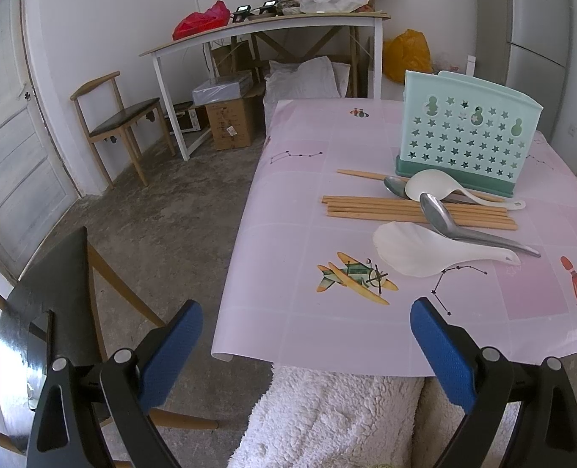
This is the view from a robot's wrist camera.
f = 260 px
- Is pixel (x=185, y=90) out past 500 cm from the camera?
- no
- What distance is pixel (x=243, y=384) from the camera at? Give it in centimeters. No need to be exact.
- around 61 cm
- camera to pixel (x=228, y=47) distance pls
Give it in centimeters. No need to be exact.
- around 151 cm
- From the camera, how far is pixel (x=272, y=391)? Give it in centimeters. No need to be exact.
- around 19 cm
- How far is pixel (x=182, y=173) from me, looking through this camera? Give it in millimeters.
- around 1371 mm
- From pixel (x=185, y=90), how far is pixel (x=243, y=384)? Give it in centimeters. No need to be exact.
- around 223 cm
